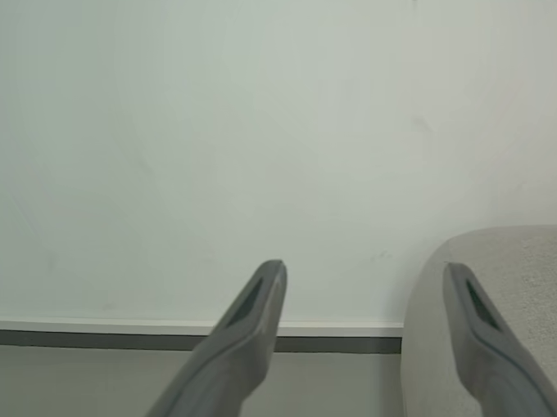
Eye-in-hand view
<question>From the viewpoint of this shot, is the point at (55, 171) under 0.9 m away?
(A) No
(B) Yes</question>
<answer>(B) Yes</answer>
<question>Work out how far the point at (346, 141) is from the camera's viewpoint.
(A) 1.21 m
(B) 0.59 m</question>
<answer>(B) 0.59 m</answer>
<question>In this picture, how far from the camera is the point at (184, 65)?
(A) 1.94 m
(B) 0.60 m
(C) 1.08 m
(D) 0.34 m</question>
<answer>(B) 0.60 m</answer>
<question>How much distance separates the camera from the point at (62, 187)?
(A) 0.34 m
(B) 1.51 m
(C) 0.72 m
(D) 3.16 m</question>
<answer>(C) 0.72 m</answer>
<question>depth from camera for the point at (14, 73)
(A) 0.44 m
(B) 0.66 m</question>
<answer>(B) 0.66 m</answer>
